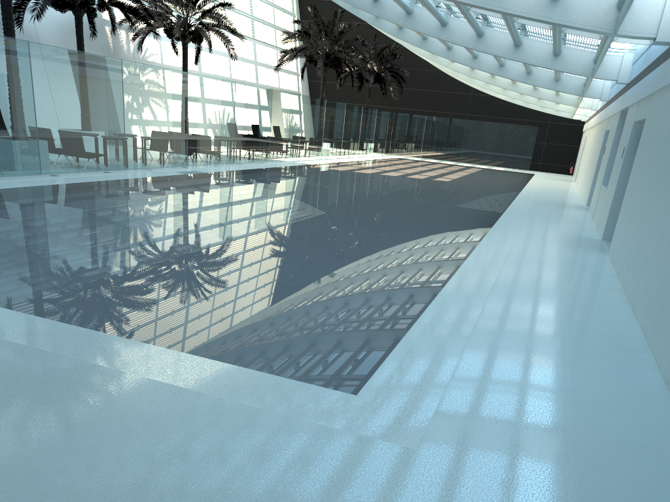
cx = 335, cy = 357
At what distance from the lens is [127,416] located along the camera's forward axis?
11.0 ft

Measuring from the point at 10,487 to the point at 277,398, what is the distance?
165 cm

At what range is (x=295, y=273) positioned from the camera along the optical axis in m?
6.99

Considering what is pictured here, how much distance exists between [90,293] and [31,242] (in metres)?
2.30

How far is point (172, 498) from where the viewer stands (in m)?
2.70

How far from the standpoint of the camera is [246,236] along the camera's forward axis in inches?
347

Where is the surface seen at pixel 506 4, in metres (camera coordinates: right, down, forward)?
(2.60, -5.34, 8.63)

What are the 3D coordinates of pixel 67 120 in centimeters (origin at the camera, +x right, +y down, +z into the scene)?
(-613, -541, 1304)

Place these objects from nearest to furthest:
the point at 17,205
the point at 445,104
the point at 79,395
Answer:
1. the point at 79,395
2. the point at 17,205
3. the point at 445,104

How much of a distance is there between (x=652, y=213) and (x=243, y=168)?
15008 mm

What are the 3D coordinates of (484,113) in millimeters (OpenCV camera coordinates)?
(9715, -15848, 37069)

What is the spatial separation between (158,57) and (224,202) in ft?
57.9

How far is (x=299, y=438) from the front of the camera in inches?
130

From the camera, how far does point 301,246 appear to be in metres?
8.48

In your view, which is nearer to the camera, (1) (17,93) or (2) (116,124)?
(1) (17,93)

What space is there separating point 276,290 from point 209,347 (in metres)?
1.82

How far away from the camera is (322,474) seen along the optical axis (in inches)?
118

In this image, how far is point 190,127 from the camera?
17391 millimetres

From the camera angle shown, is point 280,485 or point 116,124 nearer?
point 280,485

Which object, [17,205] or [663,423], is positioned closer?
[663,423]

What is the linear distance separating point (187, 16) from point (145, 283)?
20.2 m

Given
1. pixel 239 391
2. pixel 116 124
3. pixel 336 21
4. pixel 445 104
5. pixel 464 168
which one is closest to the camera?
pixel 239 391

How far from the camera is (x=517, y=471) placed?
10.5 feet
